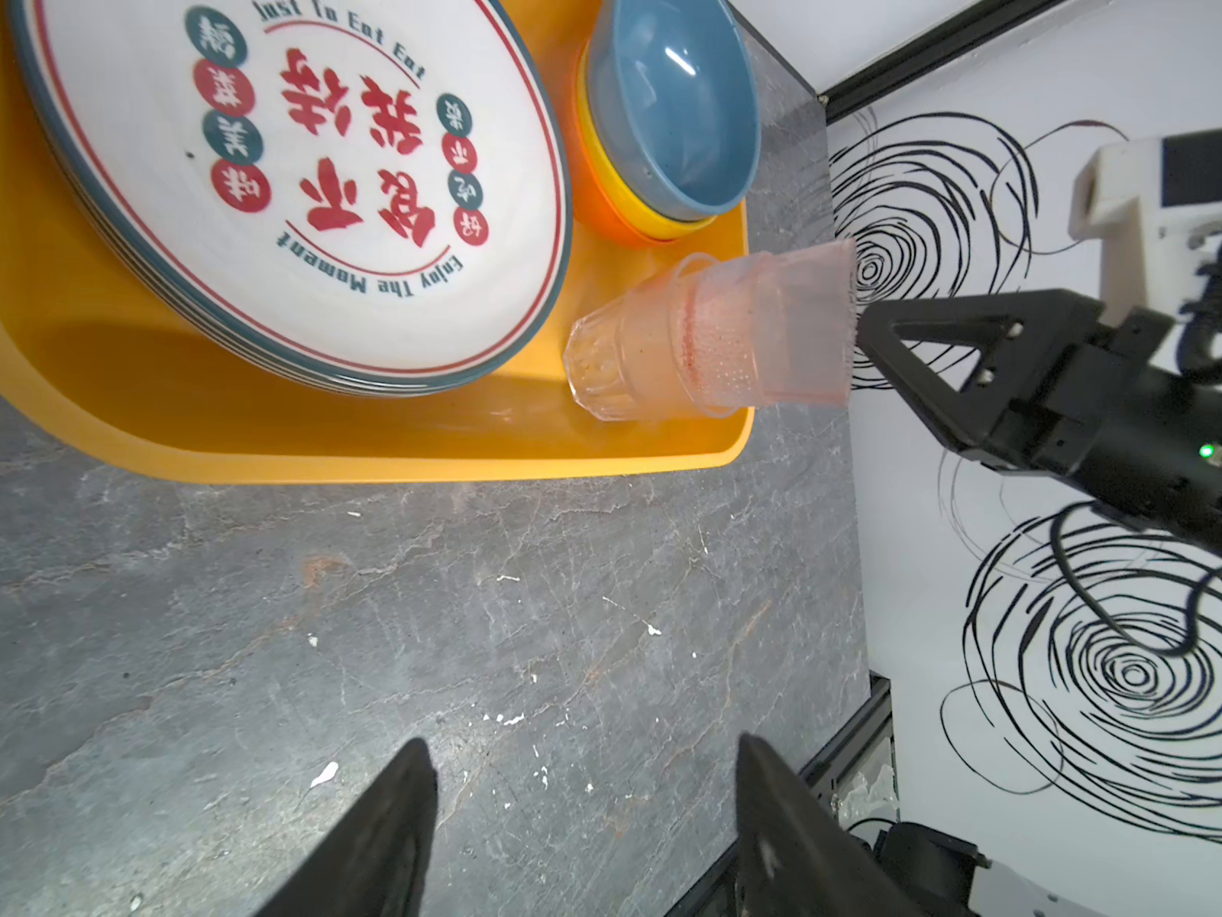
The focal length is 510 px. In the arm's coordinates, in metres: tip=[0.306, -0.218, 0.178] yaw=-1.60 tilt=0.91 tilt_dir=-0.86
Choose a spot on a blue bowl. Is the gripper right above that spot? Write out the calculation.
Blue bowl: pixel (672, 84)
Spot straight below the gripper: (303, 626)
Error right in the image ≈ 0.162 m
Error up in the image ≈ 0.277 m
Image right, in the arm's axes = (cos(yaw), sin(yaw)) = (cos(-1.60), sin(-1.60)) = (-0.029, -1.000)
Image up, in the arm's axes = (-sin(yaw), cos(yaw)) = (1.000, -0.029)
Move = error right × image right + error up × image up = 0.162 × (-0.029, -1.000) + 0.277 × (1.000, -0.029) = (0.272, -0.170) m
New position = tip + move = (0.306, -0.218) + (0.272, -0.170) = (0.578, -0.388) m
Length of the move = √(0.272² + (-0.170)²) = 0.321 m
Lined up (within 0.02 m)? 0.321 ≥ 0.02, so no
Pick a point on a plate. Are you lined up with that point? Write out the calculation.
Plate: pixel (315, 160)
Spot straight below the gripper: (303, 626)
Error right in the image ≈ -0.011 m (measured in the arm's xy plane; from this camera angle, the point appears right of the landing spot)
Error up in the image ≈ 0.176 m
Image right, in the arm's axes = (cos(yaw), sin(yaw)) = (cos(-1.60), sin(-1.60)) = (-0.029, -1.000)
Image up, in the arm's axes = (-sin(yaw), cos(yaw)) = (1.000, -0.029)
Move = error right × image right + error up × image up = -0.011 × (-0.029, -1.000) + 0.176 × (1.000, -0.029) = (0.176, 0.006) m
New position = tip + move = (0.306, -0.218) + (0.176, 0.006) = (0.482, -0.212) m
Length of the move = √(0.176² + 0.006²) = 0.176 m
Lined up (within 0.02 m)? 0.176 ≥ 0.02, so no
